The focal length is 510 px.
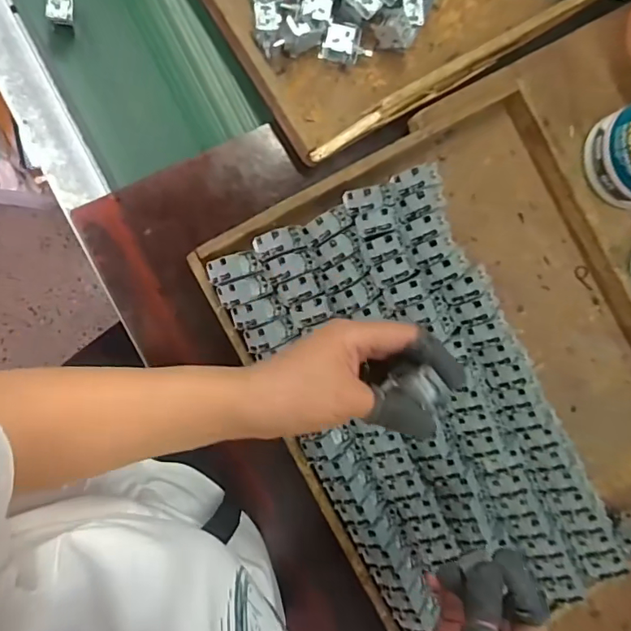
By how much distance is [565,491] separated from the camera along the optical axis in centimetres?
53.5

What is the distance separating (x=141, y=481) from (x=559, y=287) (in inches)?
18.69

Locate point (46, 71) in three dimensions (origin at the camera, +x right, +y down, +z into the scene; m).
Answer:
(-0.287, -0.259, 0.504)

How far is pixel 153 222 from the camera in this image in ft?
1.719

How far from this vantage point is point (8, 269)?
1.103 m

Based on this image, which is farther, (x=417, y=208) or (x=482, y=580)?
(x=417, y=208)

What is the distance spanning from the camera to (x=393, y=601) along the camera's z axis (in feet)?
1.702

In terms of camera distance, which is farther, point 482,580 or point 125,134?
point 125,134

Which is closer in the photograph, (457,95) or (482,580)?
(482,580)

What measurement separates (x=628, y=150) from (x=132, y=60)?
530mm

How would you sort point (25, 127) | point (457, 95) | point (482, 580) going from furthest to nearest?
1. point (457, 95)
2. point (25, 127)
3. point (482, 580)

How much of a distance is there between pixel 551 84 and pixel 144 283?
51.4 centimetres

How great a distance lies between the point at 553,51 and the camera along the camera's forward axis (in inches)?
24.07

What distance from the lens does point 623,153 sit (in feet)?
1.853

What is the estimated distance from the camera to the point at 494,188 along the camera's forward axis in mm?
574

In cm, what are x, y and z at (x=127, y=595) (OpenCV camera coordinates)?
(-7.8, 11.4, 20.4)

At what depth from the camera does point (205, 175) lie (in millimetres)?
533

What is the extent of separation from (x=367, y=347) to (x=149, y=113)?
14.95 inches

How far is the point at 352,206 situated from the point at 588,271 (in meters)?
0.280

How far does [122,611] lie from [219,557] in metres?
0.093

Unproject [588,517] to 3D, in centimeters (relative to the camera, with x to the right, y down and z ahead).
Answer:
(25.7, 19.3, 52.8)

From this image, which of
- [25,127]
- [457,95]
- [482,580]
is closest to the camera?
[482,580]

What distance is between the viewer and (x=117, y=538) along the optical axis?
238 mm
